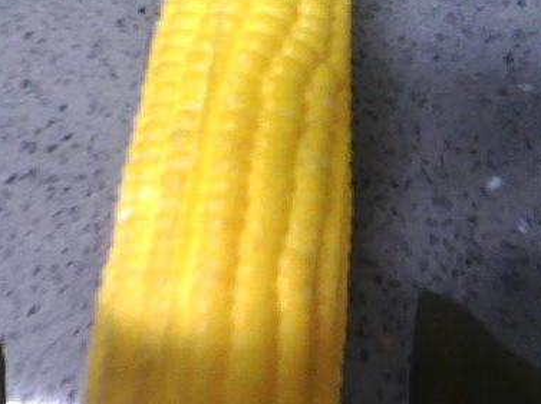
The distance between the lens and the spot at (36, 122) is 18.1 centimeters.
Along the camera's viewing axis, the spot at (406, 318) is 16.8 centimeters out.
The camera sees the spot at (25, 12) at a depth of 18.7 centimeters.
Seen from the camera, the spot at (214, 221) lies at a depth of 12.7 centimeters.
Straight-line distance, the spot at (25, 12) to the spot at (36, 241): 6.4 centimeters.
